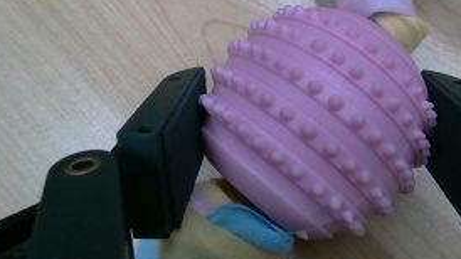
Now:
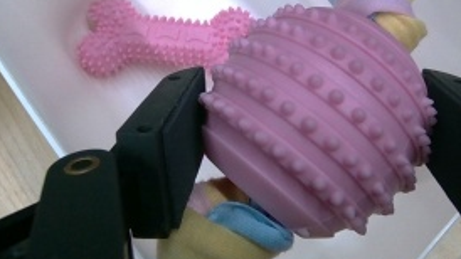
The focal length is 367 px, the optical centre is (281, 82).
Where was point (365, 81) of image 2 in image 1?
moved
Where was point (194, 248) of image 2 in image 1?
moved
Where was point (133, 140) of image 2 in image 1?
on the gripper
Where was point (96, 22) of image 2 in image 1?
out of view
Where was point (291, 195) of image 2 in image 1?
moved
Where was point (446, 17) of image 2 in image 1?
out of view
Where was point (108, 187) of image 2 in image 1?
on the gripper
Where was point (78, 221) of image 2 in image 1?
on the gripper
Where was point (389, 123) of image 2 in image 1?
moved
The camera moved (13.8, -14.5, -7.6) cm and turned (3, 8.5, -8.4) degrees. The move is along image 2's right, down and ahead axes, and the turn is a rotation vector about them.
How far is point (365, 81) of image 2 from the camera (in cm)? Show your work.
Same point in image 1: it moved, so can't triangulate
Depth by eye ≈ 7.7 cm
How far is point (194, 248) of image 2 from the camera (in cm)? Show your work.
Same point in image 1: it moved, so can't triangulate
Depth by eye ≈ 7.5 cm
